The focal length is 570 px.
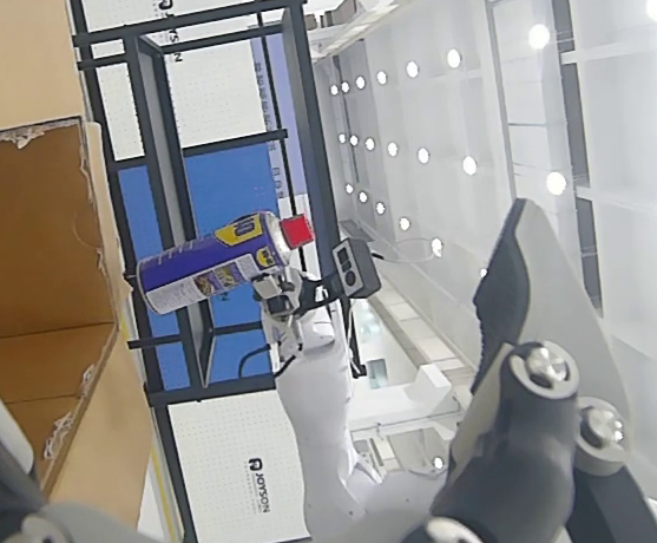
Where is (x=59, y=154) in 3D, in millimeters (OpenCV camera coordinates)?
(-276, -118, 539)

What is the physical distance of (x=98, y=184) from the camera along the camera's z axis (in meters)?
0.58

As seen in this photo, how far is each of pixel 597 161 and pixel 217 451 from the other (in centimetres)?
401.3

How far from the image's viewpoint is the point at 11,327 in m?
0.58

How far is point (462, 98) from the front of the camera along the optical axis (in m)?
6.26

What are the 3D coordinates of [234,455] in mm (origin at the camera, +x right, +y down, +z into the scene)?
(-600, 1152, 3704)

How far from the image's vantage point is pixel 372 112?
22.676 ft

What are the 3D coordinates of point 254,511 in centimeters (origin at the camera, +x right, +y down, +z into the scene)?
(-48.2, 152.2, 380.1)

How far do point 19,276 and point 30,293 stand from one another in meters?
0.02

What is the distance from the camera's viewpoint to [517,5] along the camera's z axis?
531.8 cm

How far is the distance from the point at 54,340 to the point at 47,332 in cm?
3.0

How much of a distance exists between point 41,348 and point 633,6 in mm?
5257

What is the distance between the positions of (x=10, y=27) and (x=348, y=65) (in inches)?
268.05

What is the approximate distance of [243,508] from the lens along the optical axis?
12.447ft

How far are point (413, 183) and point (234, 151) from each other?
4.27 m

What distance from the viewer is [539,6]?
5.13 metres

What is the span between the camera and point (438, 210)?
7075mm

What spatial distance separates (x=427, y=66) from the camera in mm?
6526
